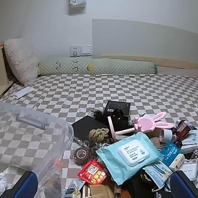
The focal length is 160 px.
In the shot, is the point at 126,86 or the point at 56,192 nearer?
the point at 56,192

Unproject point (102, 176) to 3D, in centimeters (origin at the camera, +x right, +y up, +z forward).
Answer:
(0.9, -18.9, 35.2)

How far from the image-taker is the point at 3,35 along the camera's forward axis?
1.069m

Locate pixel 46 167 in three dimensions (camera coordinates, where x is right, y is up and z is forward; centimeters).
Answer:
(-8.0, -9.9, 21.0)

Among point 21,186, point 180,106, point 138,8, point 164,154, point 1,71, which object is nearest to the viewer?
point 21,186

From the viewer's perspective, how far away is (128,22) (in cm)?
111.9

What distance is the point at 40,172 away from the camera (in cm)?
19.8

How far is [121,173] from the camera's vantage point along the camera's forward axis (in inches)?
13.20

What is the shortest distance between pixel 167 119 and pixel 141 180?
0.394 meters

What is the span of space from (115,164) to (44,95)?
2.022 ft

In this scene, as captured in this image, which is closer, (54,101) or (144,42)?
(54,101)

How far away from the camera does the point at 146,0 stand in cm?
103.5

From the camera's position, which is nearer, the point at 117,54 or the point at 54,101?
the point at 54,101

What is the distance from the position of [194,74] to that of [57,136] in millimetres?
1323

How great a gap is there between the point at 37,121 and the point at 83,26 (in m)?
0.999

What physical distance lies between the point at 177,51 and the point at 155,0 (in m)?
0.486

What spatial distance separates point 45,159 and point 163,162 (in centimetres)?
32.2

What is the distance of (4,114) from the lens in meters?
0.355

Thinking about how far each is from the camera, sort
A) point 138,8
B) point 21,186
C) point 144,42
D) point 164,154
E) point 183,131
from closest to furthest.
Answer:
point 21,186
point 164,154
point 183,131
point 138,8
point 144,42

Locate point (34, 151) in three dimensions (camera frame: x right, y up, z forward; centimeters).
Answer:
(-22.2, -16.9, 48.0)

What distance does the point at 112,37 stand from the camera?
3.859 feet

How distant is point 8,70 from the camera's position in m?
0.935

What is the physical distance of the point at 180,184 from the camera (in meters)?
0.083
